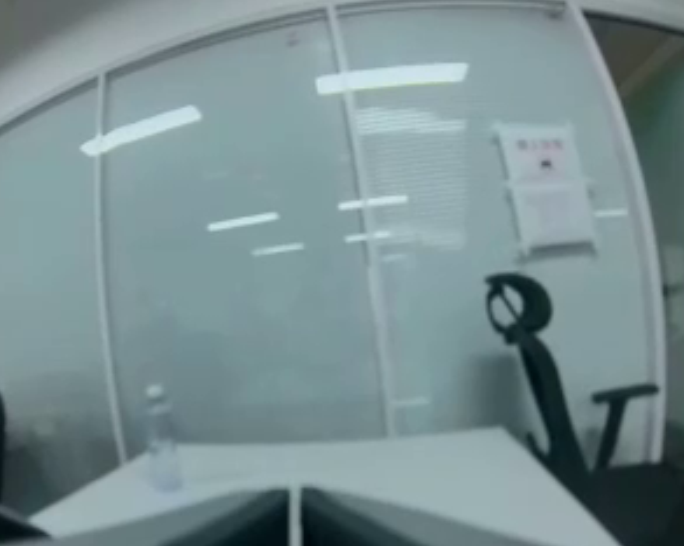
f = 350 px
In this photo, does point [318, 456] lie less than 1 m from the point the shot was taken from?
yep
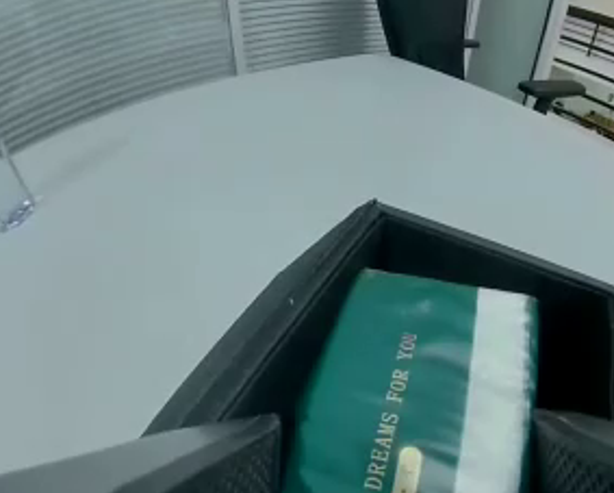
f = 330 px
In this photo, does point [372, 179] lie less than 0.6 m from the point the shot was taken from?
yep
